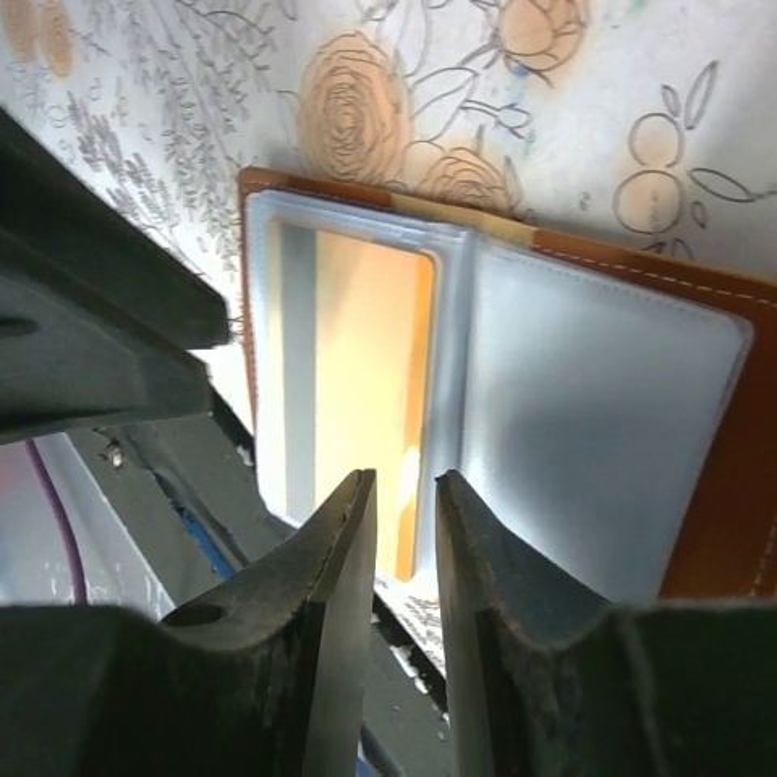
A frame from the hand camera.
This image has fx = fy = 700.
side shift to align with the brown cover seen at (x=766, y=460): 0.057 meters to the right
